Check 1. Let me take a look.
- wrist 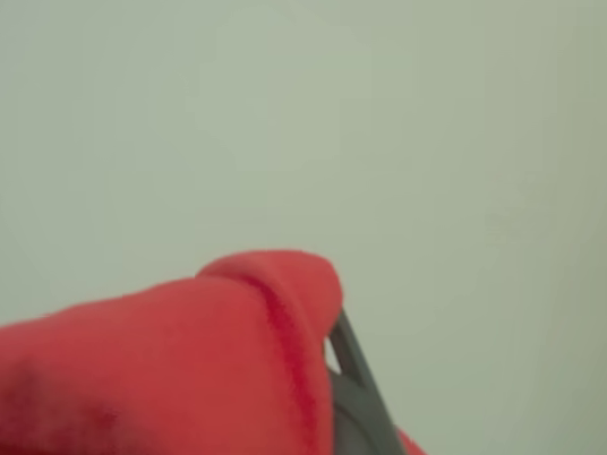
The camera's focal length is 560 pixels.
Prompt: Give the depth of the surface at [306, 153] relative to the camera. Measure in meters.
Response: 0.715

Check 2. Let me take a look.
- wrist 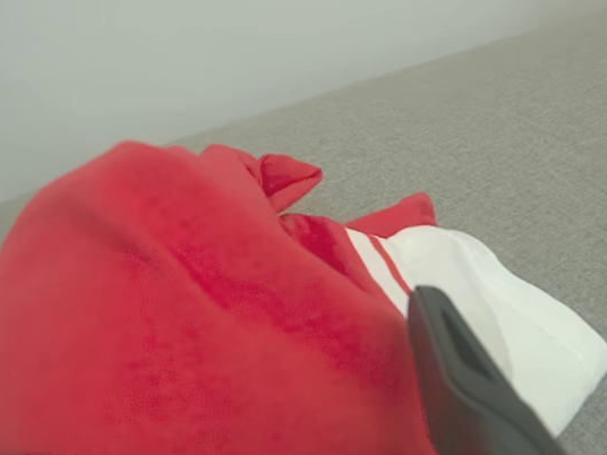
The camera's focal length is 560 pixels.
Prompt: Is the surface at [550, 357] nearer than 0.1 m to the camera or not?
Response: no

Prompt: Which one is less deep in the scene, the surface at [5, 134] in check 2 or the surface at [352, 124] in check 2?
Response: surface at [352, 124] in check 2

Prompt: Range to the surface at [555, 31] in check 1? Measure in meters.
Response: 0.859

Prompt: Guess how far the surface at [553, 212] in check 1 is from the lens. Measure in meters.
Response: 0.862

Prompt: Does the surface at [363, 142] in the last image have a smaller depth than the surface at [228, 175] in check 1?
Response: yes

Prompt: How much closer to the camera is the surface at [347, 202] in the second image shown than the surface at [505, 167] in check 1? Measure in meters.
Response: 0.506

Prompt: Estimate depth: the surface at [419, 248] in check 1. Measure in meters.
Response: 0.777

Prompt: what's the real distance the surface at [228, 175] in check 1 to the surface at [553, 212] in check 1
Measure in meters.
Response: 0.491

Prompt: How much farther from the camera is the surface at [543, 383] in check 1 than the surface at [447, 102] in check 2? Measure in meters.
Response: 0.415

